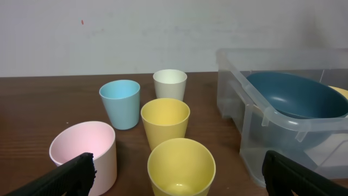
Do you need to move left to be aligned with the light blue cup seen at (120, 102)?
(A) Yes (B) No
A

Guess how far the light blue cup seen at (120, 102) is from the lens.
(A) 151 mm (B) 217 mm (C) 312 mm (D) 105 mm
C

